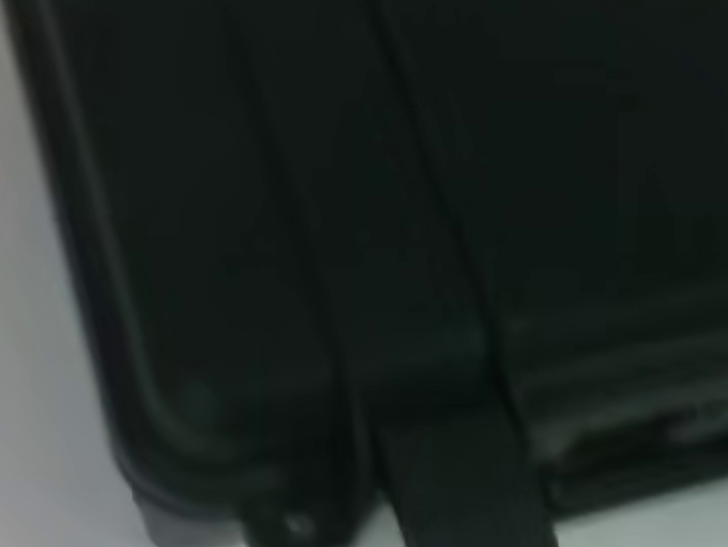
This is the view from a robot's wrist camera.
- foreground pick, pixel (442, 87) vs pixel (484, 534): Pixel (484, 534)
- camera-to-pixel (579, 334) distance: 22.2 centimeters
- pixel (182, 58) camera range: 23.6 centimeters
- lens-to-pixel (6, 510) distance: 31.4 centimeters
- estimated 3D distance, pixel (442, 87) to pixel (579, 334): 5.6 centimeters
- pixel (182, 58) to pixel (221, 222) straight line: 3.7 centimeters
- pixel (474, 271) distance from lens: 22.2 centimeters
